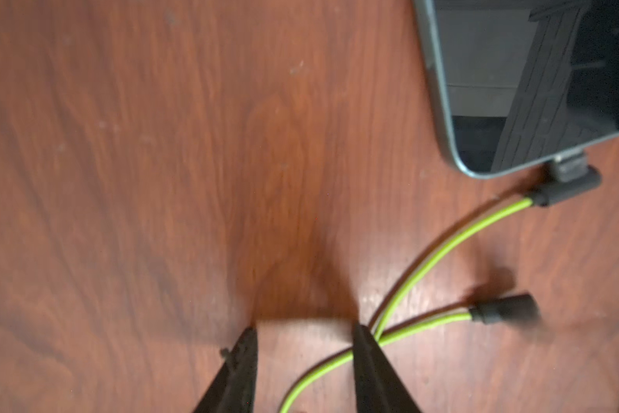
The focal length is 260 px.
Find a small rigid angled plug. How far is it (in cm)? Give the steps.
Pixel: (516, 309)
Edges: (472, 318), (537, 306)
Span in pixels = √((537 − 472)² + (318 − 306)²) = 66 px
True span ≈ 2.5 cm
Depth = focal length × true span / span in pixels = 260 × 2.5 / 66 = 9.8 cm
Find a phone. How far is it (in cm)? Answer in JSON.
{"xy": [552, 28], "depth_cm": 7.4}
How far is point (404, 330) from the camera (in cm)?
9.9
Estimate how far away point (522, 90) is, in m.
0.078
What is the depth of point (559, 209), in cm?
9.0
